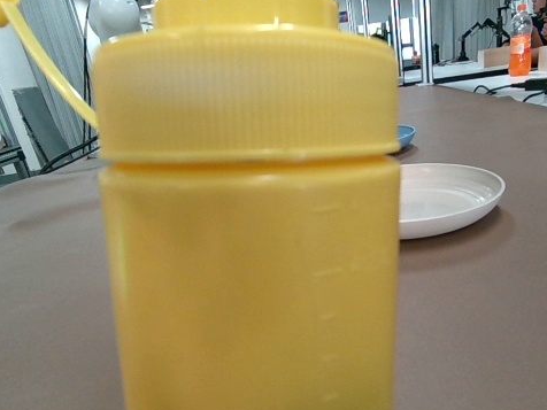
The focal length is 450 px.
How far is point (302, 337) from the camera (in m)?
0.076
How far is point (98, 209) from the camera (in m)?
0.675
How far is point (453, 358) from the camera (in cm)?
24.3
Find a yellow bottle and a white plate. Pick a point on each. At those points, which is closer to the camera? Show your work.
Yellow bottle: pixel (251, 186), depth ~ 6.9 cm
White plate: pixel (444, 196), depth ~ 47.3 cm
Depths: 6.9 < 47.3
Answer: yellow bottle
